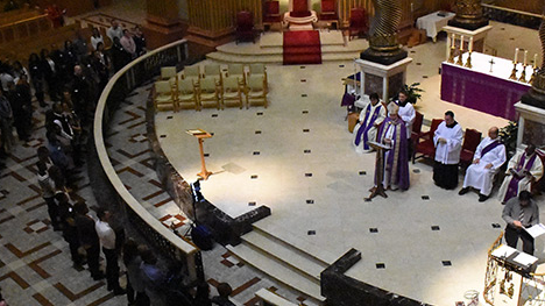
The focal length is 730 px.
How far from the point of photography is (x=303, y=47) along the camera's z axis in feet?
51.7

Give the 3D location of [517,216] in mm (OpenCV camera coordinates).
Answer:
(2799, 730, 8263)

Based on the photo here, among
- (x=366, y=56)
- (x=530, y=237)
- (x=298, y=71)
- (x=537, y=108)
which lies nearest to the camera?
(x=530, y=237)

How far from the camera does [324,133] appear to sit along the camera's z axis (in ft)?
40.3

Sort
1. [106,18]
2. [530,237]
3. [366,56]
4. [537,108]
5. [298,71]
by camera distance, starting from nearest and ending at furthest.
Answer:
1. [530,237]
2. [537,108]
3. [366,56]
4. [298,71]
5. [106,18]

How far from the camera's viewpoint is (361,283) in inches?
316

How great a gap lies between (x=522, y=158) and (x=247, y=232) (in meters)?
3.73

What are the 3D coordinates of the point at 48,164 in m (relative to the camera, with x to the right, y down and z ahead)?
(-3.34, 0.18, 11.06)

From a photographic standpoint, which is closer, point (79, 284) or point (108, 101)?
point (79, 284)

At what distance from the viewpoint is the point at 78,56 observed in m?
15.7

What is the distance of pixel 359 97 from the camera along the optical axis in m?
12.9

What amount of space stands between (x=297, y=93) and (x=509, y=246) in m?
6.41

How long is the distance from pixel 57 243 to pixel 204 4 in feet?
24.8

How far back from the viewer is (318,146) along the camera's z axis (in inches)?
466

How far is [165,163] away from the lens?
1107cm

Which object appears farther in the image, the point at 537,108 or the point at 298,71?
the point at 298,71

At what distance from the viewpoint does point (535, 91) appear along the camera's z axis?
10.00 metres

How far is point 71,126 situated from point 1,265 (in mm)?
3041

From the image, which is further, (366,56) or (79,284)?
(366,56)

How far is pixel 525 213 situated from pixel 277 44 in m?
8.79

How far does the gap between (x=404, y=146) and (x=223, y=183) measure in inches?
108

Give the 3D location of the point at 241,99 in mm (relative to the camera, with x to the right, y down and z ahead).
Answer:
(-566, -984, 13542)

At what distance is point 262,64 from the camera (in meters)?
14.1
